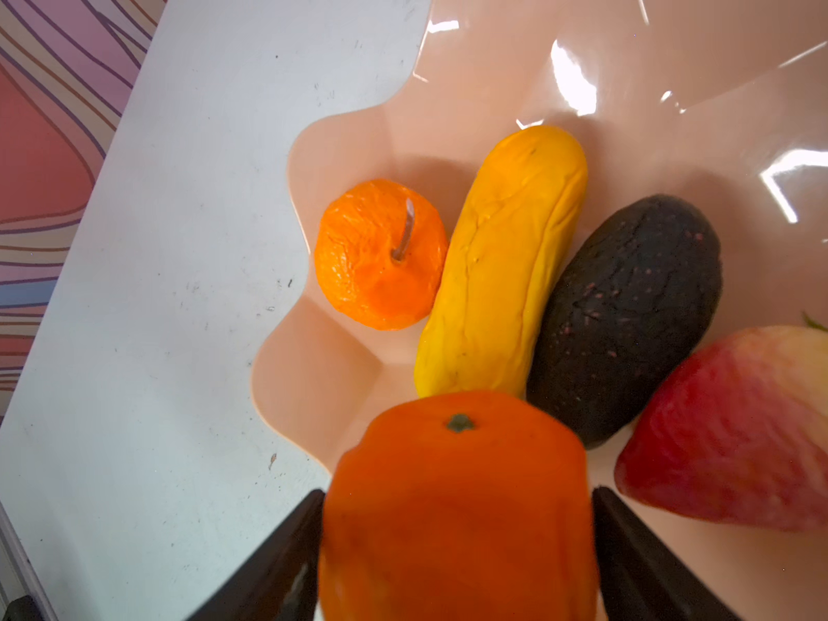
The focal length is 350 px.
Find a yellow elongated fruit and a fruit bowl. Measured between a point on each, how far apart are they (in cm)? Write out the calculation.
Yellow elongated fruit: pixel (513, 234), depth ≈ 12.7 cm
Fruit bowl: pixel (789, 113), depth ≈ 11.4 cm
Difference across the image ≈ 9.5 cm
Depth difference = 12.7 − 11.4 = 1.3 cm
Straight-line distance = √(difference across the image² + depth difference²) = √(9.5² + 1.3²) = 9.6 cm
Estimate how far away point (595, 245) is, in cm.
12.0
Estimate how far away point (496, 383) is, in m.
0.118
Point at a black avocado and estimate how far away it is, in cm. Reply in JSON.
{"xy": [634, 300], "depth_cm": 10.8}
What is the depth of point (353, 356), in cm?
17.4
